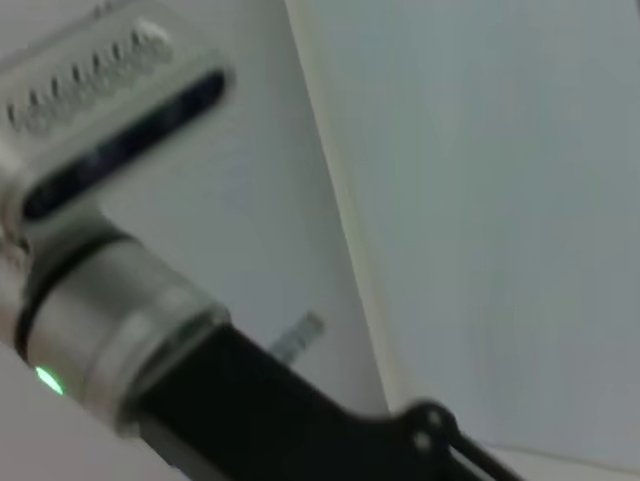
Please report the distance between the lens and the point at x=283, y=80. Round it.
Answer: 36 inches
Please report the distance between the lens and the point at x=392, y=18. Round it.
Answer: 31 inches
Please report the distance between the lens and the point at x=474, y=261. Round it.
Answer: 32 inches
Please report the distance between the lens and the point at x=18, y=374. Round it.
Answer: 32 inches
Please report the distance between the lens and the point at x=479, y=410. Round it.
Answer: 34 inches
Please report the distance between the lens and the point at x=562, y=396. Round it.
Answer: 30 inches
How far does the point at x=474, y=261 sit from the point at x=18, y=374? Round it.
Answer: 14 inches
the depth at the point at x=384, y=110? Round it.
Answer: 33 inches
